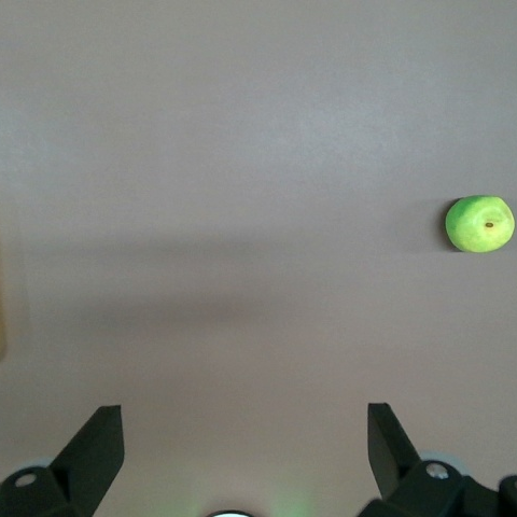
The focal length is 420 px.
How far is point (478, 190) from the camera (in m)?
0.593
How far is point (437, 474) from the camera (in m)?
0.102
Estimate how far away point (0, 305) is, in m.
0.626
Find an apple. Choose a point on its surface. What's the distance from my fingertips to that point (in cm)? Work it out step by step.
Where the fingertips would meet: pixel (245, 412), depth ≈ 16.4 cm
Apple: pixel (480, 223), depth ≈ 53.5 cm
Forward = object depth − fingertip depth = 53.5 − 16.4 = 37.1 cm
Right of the fingertips ≈ 27.9 cm
Down from the fingertips ≈ -10.7 cm
Straight-line distance = √(forward² + right² + down²) = √(37.1² + 27.9² + (-10.7)²) = 47.6 cm
